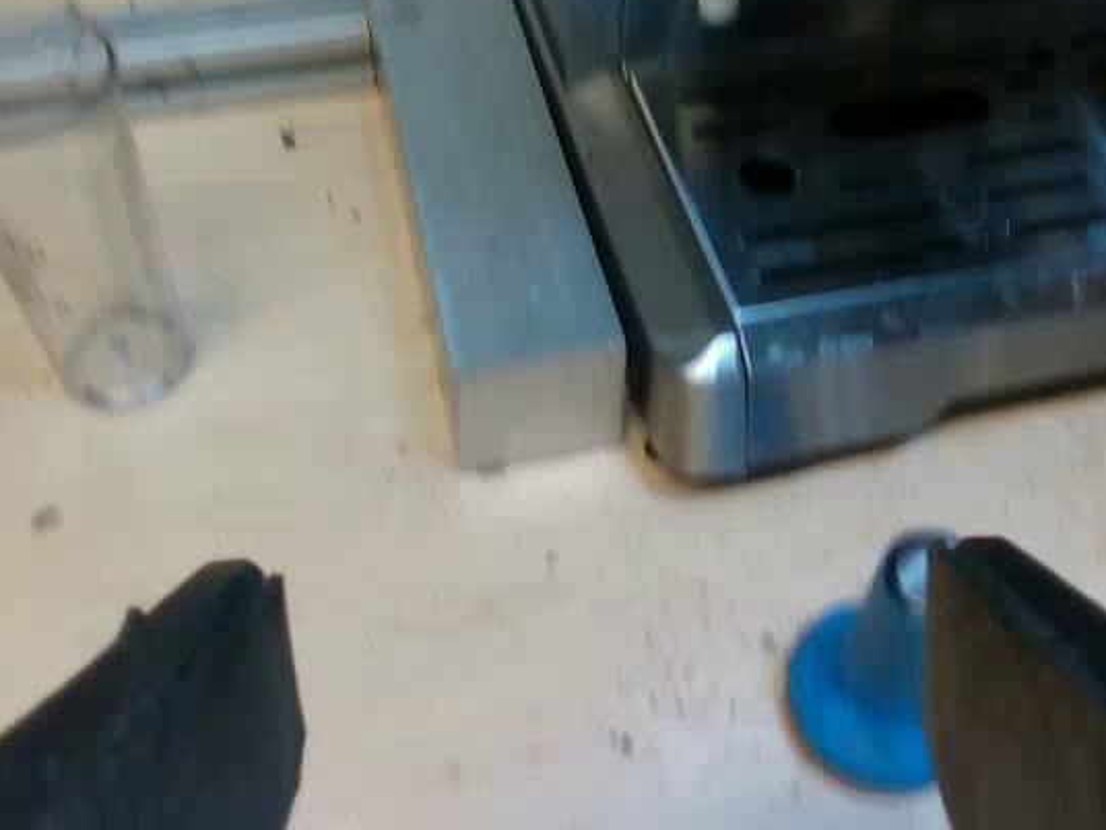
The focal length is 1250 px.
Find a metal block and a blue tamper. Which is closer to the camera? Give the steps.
Metal block: at (488, 232), depth ~ 37.5 cm
Blue tamper: at (865, 690), depth ~ 31.5 cm
Comparison: 31.5 < 37.5
Answer: blue tamper
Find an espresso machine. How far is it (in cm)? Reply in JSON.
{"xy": [890, 190], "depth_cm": 38.2}
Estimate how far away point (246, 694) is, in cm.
10.4
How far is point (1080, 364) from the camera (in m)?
0.382
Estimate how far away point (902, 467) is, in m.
0.386
